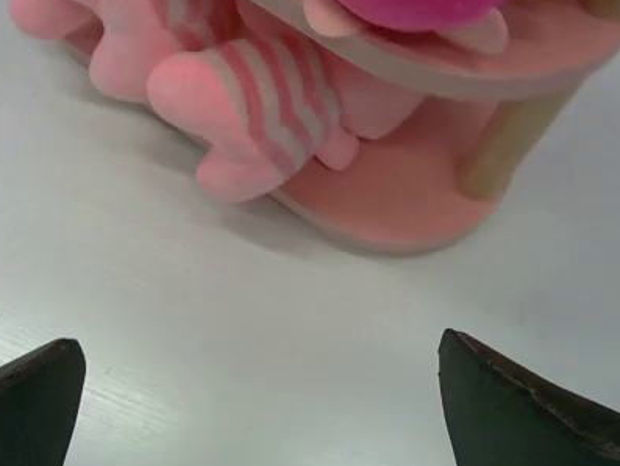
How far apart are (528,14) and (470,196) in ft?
0.557

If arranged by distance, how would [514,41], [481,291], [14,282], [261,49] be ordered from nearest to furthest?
[514,41], [261,49], [14,282], [481,291]

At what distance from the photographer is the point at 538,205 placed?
451 millimetres

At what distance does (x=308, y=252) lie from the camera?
0.418 m

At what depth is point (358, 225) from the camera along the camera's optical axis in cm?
39.9

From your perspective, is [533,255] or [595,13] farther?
[533,255]

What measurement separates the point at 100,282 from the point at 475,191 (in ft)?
0.820

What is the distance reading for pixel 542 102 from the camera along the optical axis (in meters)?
0.321

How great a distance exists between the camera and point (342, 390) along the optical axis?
0.381m

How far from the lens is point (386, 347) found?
1.296ft

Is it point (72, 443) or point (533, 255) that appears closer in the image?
point (72, 443)

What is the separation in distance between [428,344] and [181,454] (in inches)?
6.64

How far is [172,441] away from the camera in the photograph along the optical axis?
357 millimetres

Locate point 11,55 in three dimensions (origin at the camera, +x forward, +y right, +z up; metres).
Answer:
(0.464, -0.226, 0.134)

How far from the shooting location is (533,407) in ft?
0.313

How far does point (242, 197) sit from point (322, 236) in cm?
8.5

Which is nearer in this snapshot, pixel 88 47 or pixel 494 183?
pixel 494 183

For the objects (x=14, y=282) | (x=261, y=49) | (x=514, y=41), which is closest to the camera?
(x=514, y=41)

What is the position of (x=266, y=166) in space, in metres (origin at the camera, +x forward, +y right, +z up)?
(0.347, -0.025, 0.037)

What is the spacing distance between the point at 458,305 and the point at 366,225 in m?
0.083

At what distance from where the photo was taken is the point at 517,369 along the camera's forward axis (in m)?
0.117

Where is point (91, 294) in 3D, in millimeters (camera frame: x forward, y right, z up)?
(391, -141, -40)

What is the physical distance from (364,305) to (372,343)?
0.083ft
